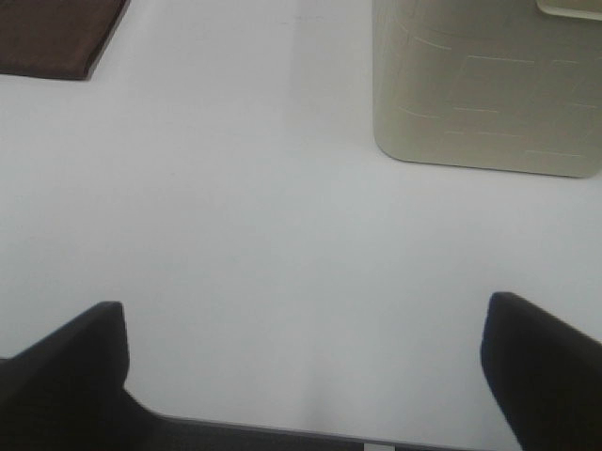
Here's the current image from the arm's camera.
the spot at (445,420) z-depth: 311 mm.
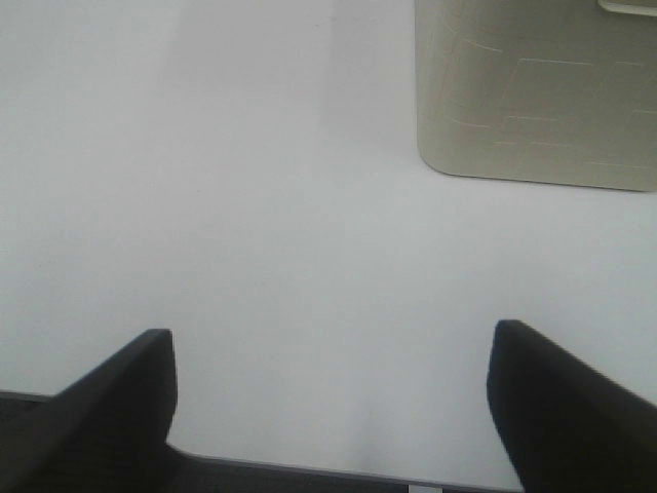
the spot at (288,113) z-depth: 467 mm.
